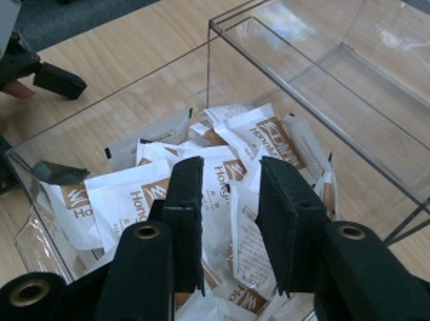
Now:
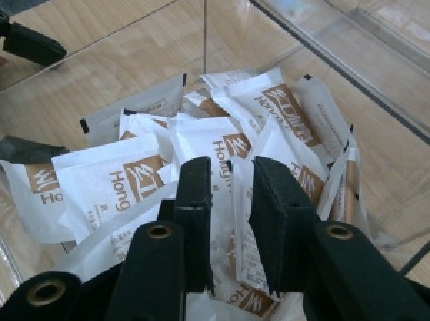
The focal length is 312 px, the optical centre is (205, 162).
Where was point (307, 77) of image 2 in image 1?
[291, 115]
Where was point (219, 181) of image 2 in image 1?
[219, 199]
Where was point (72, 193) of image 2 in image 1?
[100, 209]
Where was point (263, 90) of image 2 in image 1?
[257, 122]
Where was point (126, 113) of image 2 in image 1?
[142, 142]
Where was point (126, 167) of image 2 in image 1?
[144, 188]
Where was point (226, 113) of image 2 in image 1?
[225, 142]
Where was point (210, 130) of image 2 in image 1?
[213, 157]
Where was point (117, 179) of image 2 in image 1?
[137, 197]
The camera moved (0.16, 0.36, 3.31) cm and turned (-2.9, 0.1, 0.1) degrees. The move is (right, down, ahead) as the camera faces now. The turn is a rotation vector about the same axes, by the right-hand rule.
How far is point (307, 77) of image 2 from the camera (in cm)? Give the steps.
In image 1: (291, 115)
Lens distortion: small
Corrected for the turn = (291, 115) rotated by (2.9, -0.1, -0.1) degrees = (291, 99)
Parallax in y = 99 - 77 = 22 px
Pixels from centre = 99 - 162 = -63 px
Depth = (focal length * move down - pixels from centre * move ahead) / parallax = (312 * 0.36 - (-63) * 3.31) / 22 = (112.32 - (-208.53)) / 22 = 320.85 / 22 = 14.6 cm
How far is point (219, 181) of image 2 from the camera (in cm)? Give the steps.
In image 1: (219, 199)
Lens distortion: small
Corrected for the turn = (219, 199) rotated by (2.9, -0.1, -0.1) degrees = (218, 183)
Parallax in y = 183 - 181 = 2 px, too small to triangulate
Depth: about 14.8 cm
